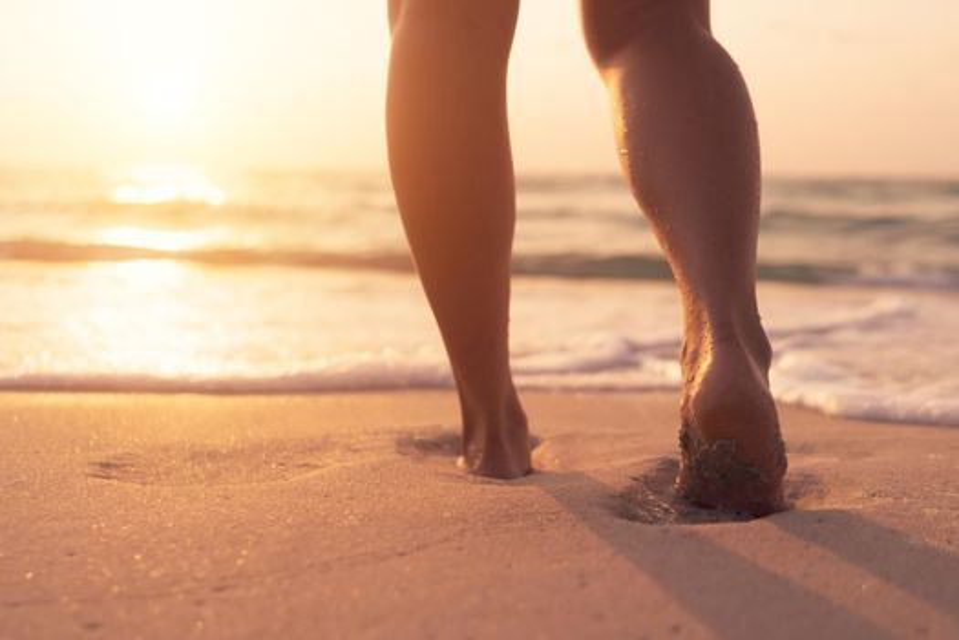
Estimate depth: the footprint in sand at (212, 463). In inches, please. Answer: About 77.6 in from the camera.
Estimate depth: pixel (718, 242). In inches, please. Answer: About 67.7 in from the camera.
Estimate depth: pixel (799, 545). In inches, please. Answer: About 62.9 in from the camera.
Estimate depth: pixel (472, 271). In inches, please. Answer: About 71.9 in from the camera.
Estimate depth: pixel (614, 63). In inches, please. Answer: About 74.3 in from the camera.
